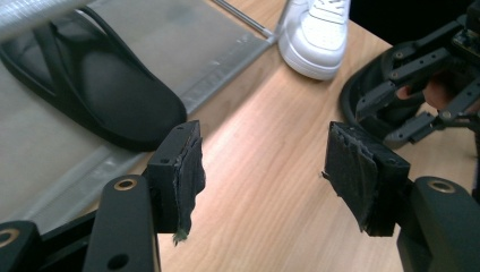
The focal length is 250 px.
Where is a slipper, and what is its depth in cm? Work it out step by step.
Location: (70, 59)
Opposite edges: (63, 112), (127, 48)
Size in pixels = sqrt((127 - 63)^2 + (112 - 48)^2) = 91 px
Real size: about 10.3 cm
Distance from the camera = focal length * real size / size in pixels = 250 * 10.3 / 91 = 28.3 cm
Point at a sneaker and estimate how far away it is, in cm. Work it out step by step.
Location: (313, 42)
Opposite edges: (281, 35), (346, 41)
Size in pixels = sqrt((346 - 281)^2 + (41 - 35)^2) = 65 px
Real size: about 9.7 cm
Distance from the camera = focal length * real size / size in pixels = 250 * 9.7 / 65 = 37.3 cm
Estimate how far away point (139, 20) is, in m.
0.38
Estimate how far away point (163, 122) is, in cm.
26.8
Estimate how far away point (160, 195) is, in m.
0.07
